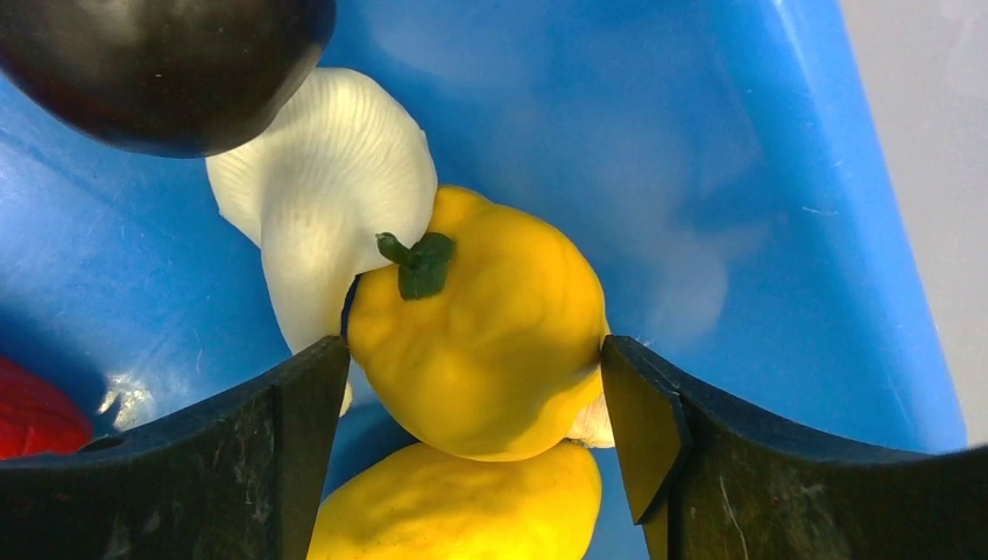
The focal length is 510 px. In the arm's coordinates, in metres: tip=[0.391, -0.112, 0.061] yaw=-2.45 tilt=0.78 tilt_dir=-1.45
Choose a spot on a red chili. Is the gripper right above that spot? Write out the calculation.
Red chili: at (46, 426)
Spot straight below the gripper: (474, 345)
Offset right in the picture ≈ -0.105 m
Offset up in the picture ≈ -0.009 m
Picture right, in the arm's axes = (cos(yaw), sin(yaw)) = (cos(-2.45), sin(-2.45)) = (-0.770, -0.638)
Picture up, in the arm's axes = (-sin(yaw), cos(yaw)) = (0.638, -0.770)
Move = offset right * picture right + offset up * picture up = -0.105 * (-0.770, -0.638) + (-0.009) * (0.638, -0.770) = (0.075, 0.074) m
Goal = tip + move = (0.391, -0.112) + (0.075, 0.074) = (0.466, -0.038) m
Distance to move = sqrt(0.075^2 + 0.074^2) = 0.105 m
Lined up (within 0.02 m)? 0.105 >= 0.02, so no
